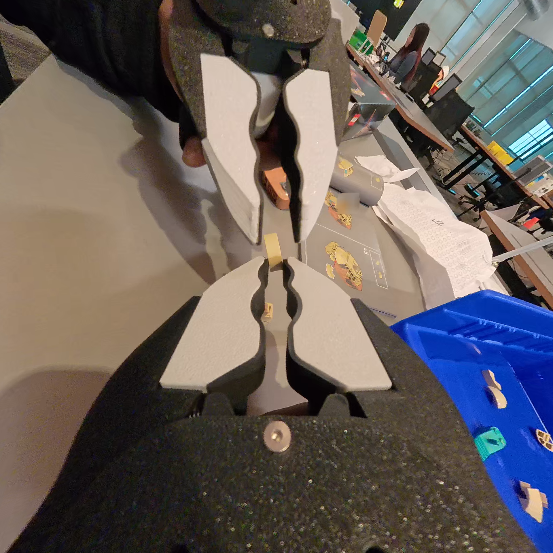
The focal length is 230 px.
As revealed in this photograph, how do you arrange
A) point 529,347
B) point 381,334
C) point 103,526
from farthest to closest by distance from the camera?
point 529,347
point 381,334
point 103,526

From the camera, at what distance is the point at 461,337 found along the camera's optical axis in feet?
0.665

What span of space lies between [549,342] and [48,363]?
0.407m

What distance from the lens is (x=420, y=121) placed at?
2199 millimetres

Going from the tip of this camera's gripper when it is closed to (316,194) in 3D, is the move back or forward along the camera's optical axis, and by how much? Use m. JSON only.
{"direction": "back", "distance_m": 0.019}

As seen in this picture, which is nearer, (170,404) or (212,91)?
(170,404)

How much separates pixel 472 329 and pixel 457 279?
0.178 meters

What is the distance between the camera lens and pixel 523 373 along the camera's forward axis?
30.6cm

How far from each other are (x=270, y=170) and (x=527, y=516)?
400mm

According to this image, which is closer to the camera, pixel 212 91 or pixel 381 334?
pixel 381 334

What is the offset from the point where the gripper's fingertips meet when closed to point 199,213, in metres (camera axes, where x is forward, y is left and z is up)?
(0.062, 0.068, 0.046)

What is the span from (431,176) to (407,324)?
5226 mm

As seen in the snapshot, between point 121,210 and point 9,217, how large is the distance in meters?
0.057

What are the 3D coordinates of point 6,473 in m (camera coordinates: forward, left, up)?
(0.092, 0.107, -0.078)

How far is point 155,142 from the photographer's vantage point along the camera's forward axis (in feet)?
0.736

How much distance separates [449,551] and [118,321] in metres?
0.157

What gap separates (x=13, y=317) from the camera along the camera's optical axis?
116 mm

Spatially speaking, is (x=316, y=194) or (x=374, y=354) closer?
(x=374, y=354)

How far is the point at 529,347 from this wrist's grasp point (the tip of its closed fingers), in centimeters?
29.9

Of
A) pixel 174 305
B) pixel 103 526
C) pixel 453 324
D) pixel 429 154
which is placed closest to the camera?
pixel 103 526

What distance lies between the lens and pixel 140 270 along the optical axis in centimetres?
15.7

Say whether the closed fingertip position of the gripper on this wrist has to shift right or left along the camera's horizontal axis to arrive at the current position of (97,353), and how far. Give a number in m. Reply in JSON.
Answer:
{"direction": "left", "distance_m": 0.096}

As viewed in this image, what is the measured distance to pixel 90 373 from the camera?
119 mm

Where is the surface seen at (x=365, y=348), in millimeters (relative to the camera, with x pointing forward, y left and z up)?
(74, -28, -23)

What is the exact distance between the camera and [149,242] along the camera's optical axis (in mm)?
170

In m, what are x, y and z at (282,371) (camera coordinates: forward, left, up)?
(0.168, -0.005, -0.069)

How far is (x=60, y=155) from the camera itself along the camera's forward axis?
0.171 m
